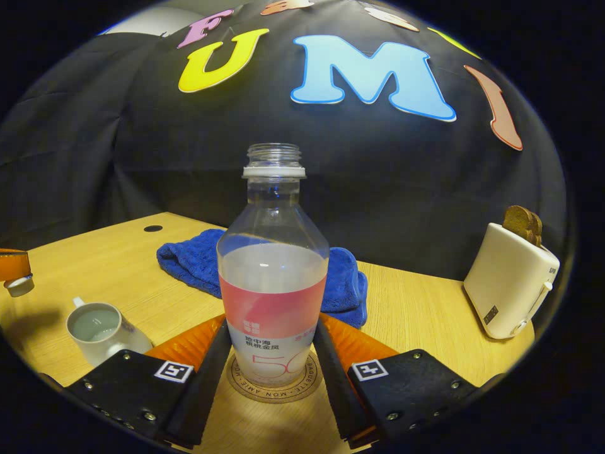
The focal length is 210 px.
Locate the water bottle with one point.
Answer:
(273, 278)

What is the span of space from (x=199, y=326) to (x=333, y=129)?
41.6cm

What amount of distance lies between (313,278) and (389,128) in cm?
38.1

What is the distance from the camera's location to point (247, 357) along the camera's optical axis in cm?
9.5

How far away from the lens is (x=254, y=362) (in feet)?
0.314

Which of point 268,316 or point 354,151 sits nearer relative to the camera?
point 268,316

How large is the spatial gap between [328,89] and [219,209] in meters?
0.445

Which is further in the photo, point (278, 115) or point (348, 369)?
point (278, 115)

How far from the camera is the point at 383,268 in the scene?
1.314 ft

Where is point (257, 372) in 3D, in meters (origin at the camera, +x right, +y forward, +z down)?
(-0.025, 0.101, 0.113)

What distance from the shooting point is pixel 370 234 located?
40.5 cm

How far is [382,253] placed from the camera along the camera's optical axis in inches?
16.01

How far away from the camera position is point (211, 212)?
21.20 inches

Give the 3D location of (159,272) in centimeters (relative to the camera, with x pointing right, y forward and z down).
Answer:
(-24.2, 27.6, 8.8)

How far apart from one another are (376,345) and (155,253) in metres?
0.425

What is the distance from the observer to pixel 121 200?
2.427ft

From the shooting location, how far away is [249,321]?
8.3 cm

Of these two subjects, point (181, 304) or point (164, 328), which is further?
point (181, 304)
